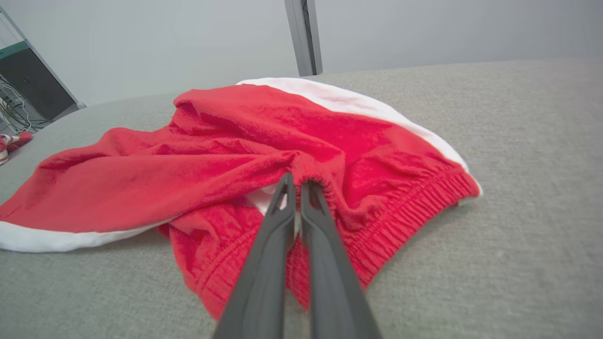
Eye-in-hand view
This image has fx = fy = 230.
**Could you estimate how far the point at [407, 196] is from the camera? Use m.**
approximately 0.115 m

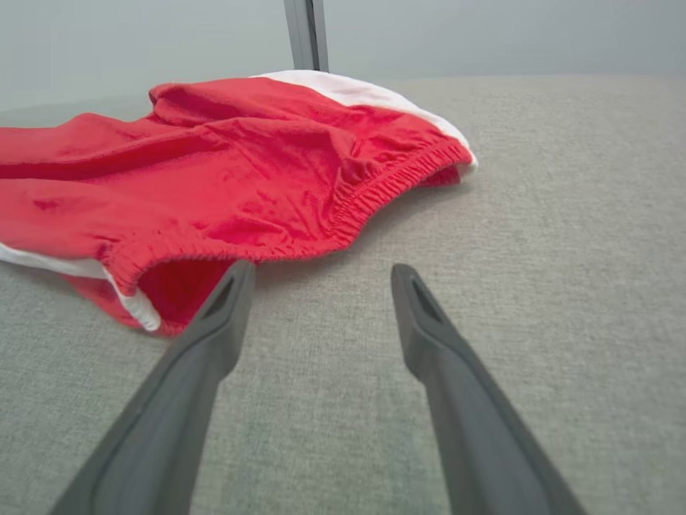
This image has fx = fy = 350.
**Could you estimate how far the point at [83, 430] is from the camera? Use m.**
approximately 0.131 m

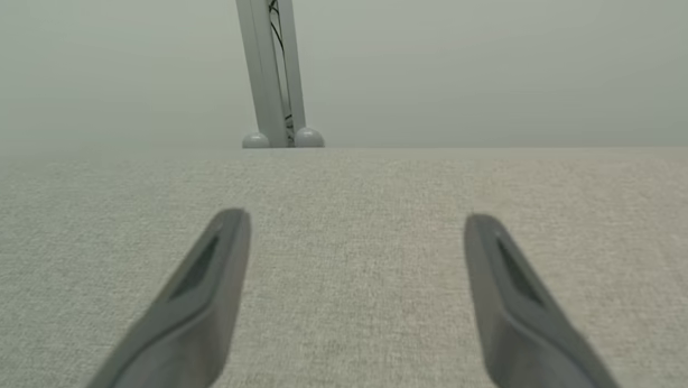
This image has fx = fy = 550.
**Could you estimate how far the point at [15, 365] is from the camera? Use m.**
approximately 0.249 m

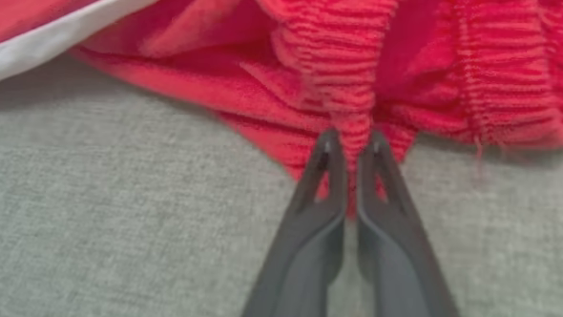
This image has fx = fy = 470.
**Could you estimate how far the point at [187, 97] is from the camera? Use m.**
approximately 0.138 m

